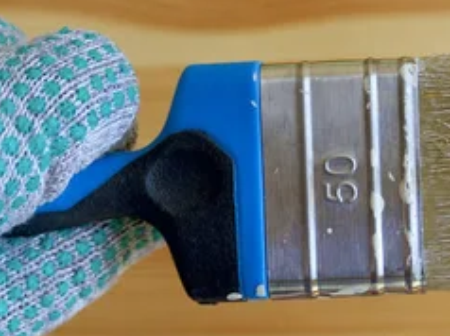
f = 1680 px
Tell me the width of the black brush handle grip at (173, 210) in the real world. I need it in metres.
0.034 metres.
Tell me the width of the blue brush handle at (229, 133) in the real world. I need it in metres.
0.055 metres.
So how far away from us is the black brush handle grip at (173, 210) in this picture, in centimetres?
36.4 centimetres.
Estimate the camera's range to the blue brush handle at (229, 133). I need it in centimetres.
36.2 centimetres.
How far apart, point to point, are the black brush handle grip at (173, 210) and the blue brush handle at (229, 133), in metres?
0.021 metres.
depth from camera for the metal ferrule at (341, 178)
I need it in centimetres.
36.2 centimetres.
